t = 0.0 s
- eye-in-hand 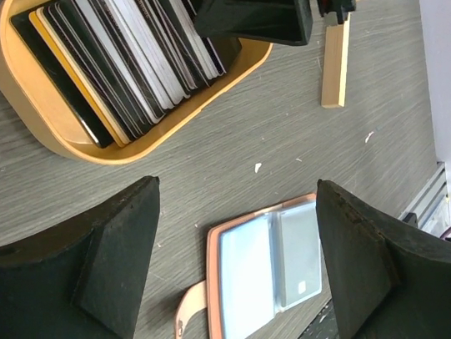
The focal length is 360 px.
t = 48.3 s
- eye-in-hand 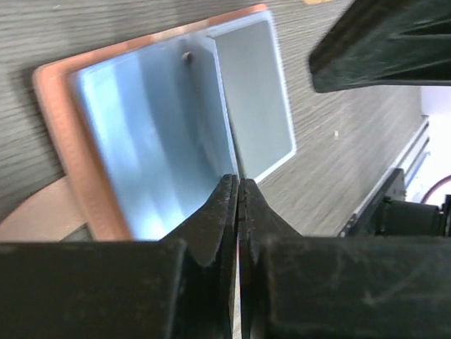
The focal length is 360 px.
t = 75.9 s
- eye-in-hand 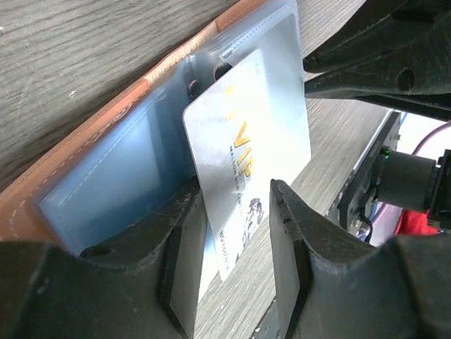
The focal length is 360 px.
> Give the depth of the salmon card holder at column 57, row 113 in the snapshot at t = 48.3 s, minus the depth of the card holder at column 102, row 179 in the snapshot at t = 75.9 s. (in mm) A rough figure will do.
26 millimeters
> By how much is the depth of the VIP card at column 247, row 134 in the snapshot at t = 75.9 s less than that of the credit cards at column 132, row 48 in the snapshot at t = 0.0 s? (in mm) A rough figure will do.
71 millimeters
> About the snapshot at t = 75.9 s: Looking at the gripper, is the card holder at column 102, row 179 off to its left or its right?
left
